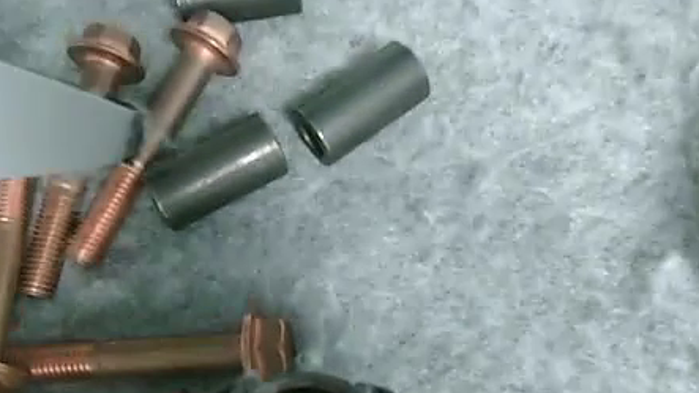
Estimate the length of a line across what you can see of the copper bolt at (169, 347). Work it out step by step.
True size ≈ 6.7 cm
Endpoints: (8, 347), (292, 347)
Apparent size = 292 - 8 = 284 px
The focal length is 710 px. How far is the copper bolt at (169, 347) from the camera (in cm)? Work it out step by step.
Depth = focal length * true size / apparent size = 710 * 6.7 / 284 = 16.8 cm
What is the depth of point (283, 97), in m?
0.20
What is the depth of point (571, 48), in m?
0.20
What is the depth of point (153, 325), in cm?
17.6
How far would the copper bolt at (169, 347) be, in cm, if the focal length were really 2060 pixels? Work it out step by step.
Depth = focal length * true size / apparent size = 2060 * 6.7 / 284 = 48.6 cm
